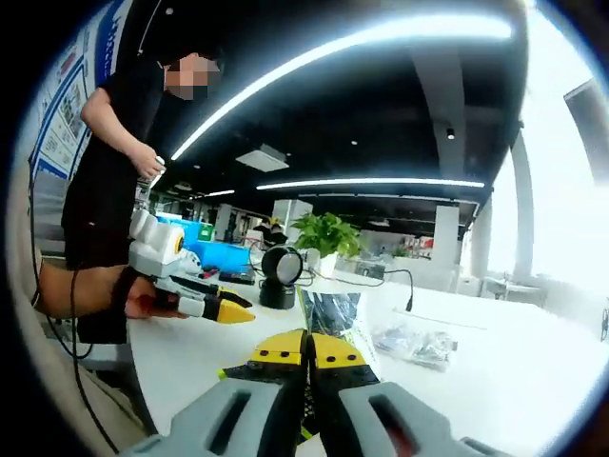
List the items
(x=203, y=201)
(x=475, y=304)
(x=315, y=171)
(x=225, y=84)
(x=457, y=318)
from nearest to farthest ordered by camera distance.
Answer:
(x=457, y=318) < (x=475, y=304) < (x=225, y=84) < (x=315, y=171) < (x=203, y=201)

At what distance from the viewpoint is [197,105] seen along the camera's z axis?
241.5 centimetres

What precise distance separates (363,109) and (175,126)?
3.617m

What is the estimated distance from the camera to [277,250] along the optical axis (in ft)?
1.391

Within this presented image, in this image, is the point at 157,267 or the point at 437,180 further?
the point at 437,180

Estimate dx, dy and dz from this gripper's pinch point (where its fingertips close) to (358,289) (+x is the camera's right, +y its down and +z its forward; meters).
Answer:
(0.154, 0.160, 0.629)

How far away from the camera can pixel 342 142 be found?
3.194m

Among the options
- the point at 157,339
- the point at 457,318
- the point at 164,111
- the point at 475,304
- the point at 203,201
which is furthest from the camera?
the point at 203,201

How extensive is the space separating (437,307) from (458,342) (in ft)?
1.005

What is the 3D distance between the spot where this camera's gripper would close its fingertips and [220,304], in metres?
0.161

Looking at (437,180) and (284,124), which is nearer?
(284,124)

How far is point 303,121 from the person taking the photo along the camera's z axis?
2.809m

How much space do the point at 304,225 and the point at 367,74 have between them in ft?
6.556

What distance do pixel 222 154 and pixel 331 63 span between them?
11.437 feet

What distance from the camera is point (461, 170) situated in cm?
288.5

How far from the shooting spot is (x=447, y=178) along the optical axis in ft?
10.703

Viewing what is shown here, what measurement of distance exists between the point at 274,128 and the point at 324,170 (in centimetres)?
164.2

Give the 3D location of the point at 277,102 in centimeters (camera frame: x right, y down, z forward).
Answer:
(-55.4, -190.4, 241.4)

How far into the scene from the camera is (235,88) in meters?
2.108

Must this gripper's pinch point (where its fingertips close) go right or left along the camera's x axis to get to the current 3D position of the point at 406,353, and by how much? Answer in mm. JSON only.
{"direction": "right", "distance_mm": 131}

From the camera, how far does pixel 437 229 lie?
4.773m

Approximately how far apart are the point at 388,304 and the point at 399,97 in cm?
244.5

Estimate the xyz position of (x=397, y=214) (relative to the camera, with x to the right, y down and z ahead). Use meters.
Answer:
(2.265, -0.558, 5.296)

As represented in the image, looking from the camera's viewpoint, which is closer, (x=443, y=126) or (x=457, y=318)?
(x=457, y=318)

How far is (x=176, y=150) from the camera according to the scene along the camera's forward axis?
12.582ft

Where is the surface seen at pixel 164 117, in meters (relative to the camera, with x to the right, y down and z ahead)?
(-2.999, -2.316, 2.620)

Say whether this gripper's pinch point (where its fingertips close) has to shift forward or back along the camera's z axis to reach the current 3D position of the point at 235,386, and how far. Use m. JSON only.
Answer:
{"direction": "back", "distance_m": 0.076}
